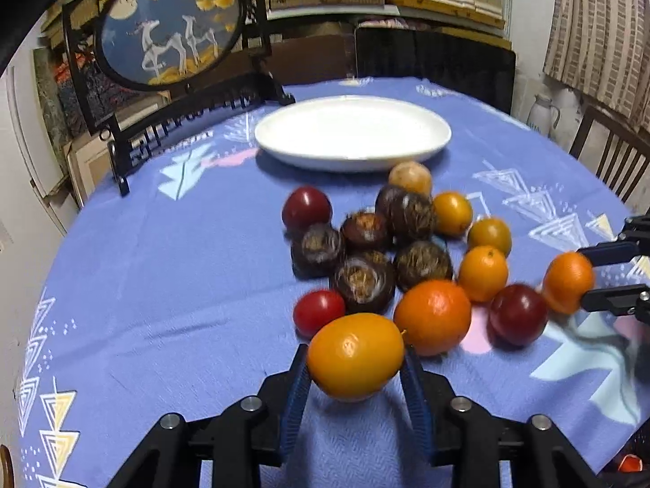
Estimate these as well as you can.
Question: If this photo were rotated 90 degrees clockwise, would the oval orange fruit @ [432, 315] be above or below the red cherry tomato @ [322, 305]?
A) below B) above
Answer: A

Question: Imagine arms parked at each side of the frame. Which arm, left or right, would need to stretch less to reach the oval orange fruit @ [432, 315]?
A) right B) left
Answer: A

